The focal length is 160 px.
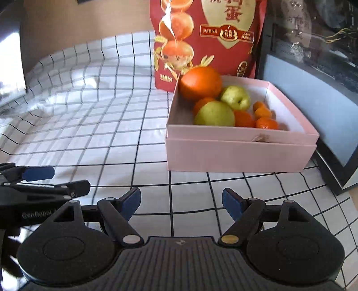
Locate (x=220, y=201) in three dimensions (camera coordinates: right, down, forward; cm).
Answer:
(4.3, 5.5, 17.0)

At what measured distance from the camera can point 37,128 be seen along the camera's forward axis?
312mm

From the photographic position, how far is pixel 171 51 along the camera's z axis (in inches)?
13.14

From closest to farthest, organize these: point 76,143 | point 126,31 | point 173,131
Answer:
point 173,131
point 76,143
point 126,31

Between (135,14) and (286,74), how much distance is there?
408 mm

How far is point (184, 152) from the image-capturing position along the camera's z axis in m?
0.183

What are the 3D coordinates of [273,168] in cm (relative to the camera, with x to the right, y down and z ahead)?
(12.2, 2.4, 19.4)

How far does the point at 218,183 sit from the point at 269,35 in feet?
1.366

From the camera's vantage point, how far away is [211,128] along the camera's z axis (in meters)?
0.163

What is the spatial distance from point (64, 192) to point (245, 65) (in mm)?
395

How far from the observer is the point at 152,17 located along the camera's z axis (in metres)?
0.298

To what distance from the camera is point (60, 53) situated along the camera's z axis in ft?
1.171

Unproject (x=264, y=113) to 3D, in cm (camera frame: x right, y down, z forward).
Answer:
(14.9, -6.6, 26.5)

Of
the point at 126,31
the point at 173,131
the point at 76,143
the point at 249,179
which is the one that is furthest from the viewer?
the point at 126,31

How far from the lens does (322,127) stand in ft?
0.635

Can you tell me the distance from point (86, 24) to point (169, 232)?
1.789 ft

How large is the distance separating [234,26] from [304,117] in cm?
23.5

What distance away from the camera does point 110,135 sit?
268 millimetres

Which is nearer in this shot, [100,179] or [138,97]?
[100,179]

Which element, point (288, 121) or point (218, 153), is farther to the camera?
point (288, 121)

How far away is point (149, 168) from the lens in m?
0.211

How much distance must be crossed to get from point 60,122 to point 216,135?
14.38 inches

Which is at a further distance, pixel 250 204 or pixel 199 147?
pixel 199 147
